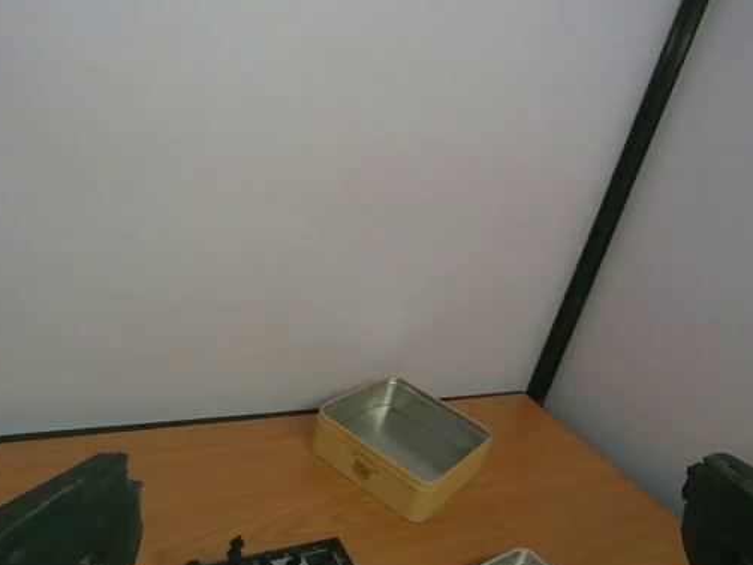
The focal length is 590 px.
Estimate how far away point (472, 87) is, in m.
0.781
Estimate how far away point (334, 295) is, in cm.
80.5
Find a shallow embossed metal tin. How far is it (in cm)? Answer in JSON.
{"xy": [389, 436], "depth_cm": 82.7}
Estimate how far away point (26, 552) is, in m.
0.068
